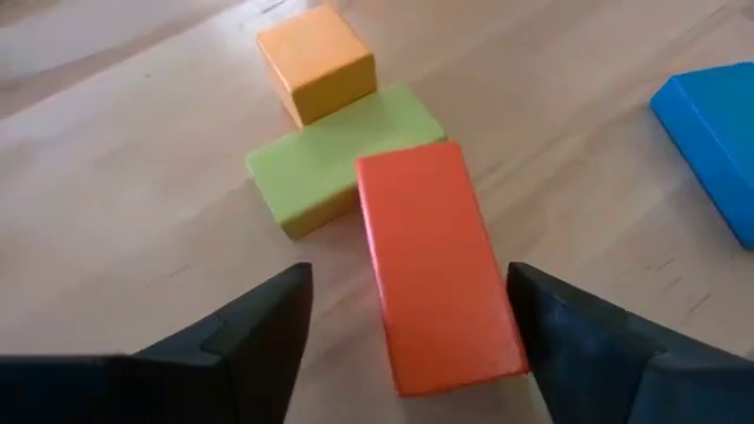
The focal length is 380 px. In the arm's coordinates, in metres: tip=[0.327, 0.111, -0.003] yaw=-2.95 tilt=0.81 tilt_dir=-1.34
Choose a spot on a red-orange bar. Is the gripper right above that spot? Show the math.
Red-orange bar: at (438, 262)
Spot straight below the gripper: (414, 281)
Gap right in the picture ≈ 0.005 m
Gap up in the picture ≈ 0.000 m
Picture right, in the arm's axes = (cos(yaw), sin(yaw)) = (cos(-2.95), sin(-2.95)) = (-0.982, -0.190)
Picture up, in the arm's axes = (-sin(yaw), cos(yaw)) = (0.190, -0.982)
Move = gap right * picture right + gap up * picture up = 0.005 * (-0.982, -0.190) + 0.000 * (0.190, -0.982) = (-0.005, -0.001) m
Target = tip + move = (0.327, 0.111) + (-0.005, -0.001) = (0.322, 0.110) m
Distance to move = sqrt((-0.005)^2 + (-0.001)^2) = 0.005 m
Lined up (within 0.02 m)? 0.005 < 0.02, so yes
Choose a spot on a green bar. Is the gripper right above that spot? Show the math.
Green bar: at (324, 159)
Spot straight below the gripper: (414, 281)
Gap right in the picture ≈ -0.029 m
Gap up in the picture ≈ 0.041 m
Picture right, in the arm's axes = (cos(yaw), sin(yaw)) = (cos(-2.95), sin(-2.95)) = (-0.982, -0.190)
Picture up, in the arm's axes = (-sin(yaw), cos(yaw)) = (0.190, -0.982)
Move = gap right * picture right + gap up * picture up = -0.029 * (-0.982, -0.190) + 0.041 * (0.190, -0.982) = (0.036, -0.035) m
Target = tip + move = (0.327, 0.111) + (0.036, -0.035) = (0.363, 0.076) m
Distance to move = sqrt(0.036^2 + (-0.035)^2) = 0.050 m
Lined up (within 0.02 m)? 0.050 >= 0.02, so no
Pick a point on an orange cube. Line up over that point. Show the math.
Orange cube: at (316, 59)
Spot straight below the gripper: (414, 281)
Gap right in the picture ≈ -0.030 m
Gap up in the picture ≈ 0.068 m
Picture right, in the arm's axes = (cos(yaw), sin(yaw)) = (cos(-2.95), sin(-2.95)) = (-0.982, -0.190)
Picture up, in the arm's axes = (-sin(yaw), cos(yaw)) = (0.190, -0.982)
Move = gap right * picture right + gap up * picture up = -0.030 * (-0.982, -0.190) + 0.068 * (0.190, -0.982) = (0.042, -0.061) m
Target = tip + move = (0.327, 0.111) + (0.042, -0.061) = (0.369, 0.050) m
Distance to move = sqrt(0.042^2 + (-0.061)^2) = 0.074 m
Lined up before moving (within 0.02 m)? 0.074 >= 0.02, so no
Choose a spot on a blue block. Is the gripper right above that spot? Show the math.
Blue block: at (713, 112)
Spot straight below the gripper: (414, 281)
Gap right in the picture ≈ 0.100 m
Gap up in the picture ≈ 0.054 m
Picture right, in the arm's axes = (cos(yaw), sin(yaw)) = (cos(-2.95), sin(-2.95)) = (-0.982, -0.190)
Picture up, in the arm's axes = (-sin(yaw), cos(yaw)) = (0.190, -0.982)
Move = gap right * picture right + gap up * picture up = 0.100 * (-0.982, -0.190) + 0.054 * (0.190, -0.982) = (-0.088, -0.072) m
Target = tip + move = (0.327, 0.111) + (-0.088, -0.072) = (0.239, 0.039) m
Distance to move = sqrt((-0.088)^2 + (-0.072)^2) = 0.114 m
Lined up (within 0.02 m)? 0.114 >= 0.02, so no
